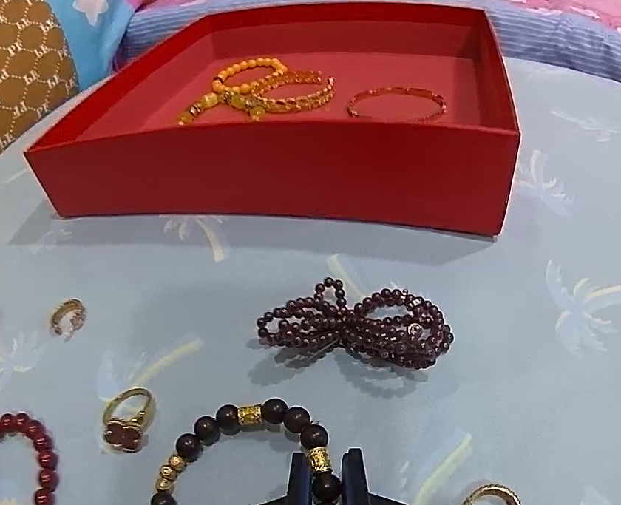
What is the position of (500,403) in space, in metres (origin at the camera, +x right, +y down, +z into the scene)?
(0.061, 0.046, 0.131)

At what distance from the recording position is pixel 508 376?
0.137 m

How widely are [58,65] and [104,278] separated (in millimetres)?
339

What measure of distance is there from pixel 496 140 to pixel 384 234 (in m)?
0.063

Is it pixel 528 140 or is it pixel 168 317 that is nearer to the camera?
pixel 168 317

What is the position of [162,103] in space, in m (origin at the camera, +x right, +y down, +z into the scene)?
(-0.113, -0.120, 0.332)

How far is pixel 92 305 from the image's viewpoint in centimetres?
18.7

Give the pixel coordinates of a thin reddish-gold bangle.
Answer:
[395,102]

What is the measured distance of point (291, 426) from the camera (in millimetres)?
129

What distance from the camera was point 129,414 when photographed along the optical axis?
0.145 meters

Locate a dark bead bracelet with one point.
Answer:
[202, 437]

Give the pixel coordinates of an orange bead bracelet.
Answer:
(243,73)

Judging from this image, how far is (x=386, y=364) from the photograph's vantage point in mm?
147

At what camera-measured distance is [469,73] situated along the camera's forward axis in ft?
1.052

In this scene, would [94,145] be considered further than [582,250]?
Yes

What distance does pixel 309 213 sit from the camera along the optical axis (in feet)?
0.661

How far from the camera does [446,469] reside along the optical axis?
0.388 ft

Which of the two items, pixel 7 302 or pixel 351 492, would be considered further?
pixel 7 302

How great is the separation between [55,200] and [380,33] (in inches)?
10.90

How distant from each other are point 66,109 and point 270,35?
20.7 centimetres
